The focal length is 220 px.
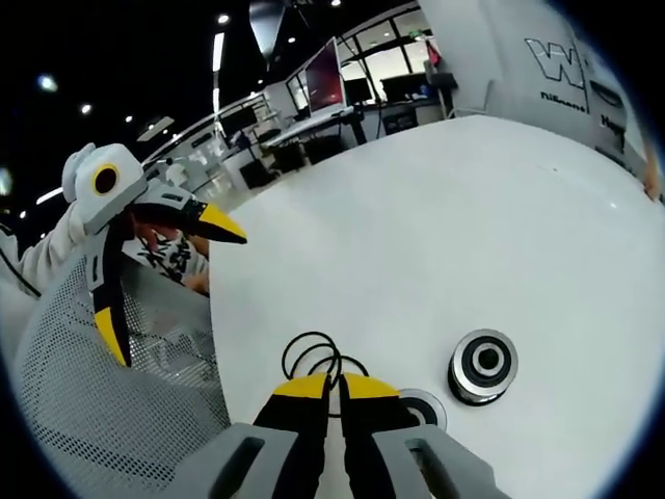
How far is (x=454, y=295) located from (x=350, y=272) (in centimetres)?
9.5

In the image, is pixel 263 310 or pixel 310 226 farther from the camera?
pixel 310 226

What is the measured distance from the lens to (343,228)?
261mm

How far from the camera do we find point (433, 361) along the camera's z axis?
0.121m

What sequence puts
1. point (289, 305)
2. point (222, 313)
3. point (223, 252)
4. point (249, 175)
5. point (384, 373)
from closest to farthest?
point (384, 373), point (289, 305), point (222, 313), point (223, 252), point (249, 175)

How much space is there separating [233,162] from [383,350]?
11.751 ft

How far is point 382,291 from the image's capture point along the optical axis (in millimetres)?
176

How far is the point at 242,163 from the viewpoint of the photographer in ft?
9.629

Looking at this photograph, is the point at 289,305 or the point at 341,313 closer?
the point at 341,313

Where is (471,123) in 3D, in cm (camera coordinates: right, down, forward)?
(49.5, -52.0, 56.3)

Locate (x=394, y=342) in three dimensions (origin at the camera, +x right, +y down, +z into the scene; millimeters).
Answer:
(40, 52, 140)

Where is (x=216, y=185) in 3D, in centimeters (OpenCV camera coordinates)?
(-242.4, -164.2, 382.0)

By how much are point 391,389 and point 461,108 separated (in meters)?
2.555

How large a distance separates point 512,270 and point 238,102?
536.4 cm

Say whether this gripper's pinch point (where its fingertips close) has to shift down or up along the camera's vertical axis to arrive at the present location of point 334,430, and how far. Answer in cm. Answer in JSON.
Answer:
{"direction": "down", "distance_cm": 3.8}

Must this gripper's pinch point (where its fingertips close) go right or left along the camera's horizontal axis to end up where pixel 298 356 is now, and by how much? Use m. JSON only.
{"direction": "left", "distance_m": 0.032}

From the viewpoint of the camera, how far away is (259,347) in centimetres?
17.0

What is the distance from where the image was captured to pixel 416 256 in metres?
0.191

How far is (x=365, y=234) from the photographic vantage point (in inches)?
9.42

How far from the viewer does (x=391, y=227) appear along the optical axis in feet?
0.768

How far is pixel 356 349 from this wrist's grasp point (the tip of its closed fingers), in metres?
0.023

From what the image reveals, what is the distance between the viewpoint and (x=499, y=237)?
0.567ft

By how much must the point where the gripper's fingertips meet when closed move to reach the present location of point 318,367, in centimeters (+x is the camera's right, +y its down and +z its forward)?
(-1.6, 0.9, 1.7)

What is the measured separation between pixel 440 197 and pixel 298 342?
0.237 meters

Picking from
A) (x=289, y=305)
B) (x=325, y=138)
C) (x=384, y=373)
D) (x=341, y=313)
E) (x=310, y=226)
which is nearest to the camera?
(x=384, y=373)

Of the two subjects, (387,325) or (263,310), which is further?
(263,310)
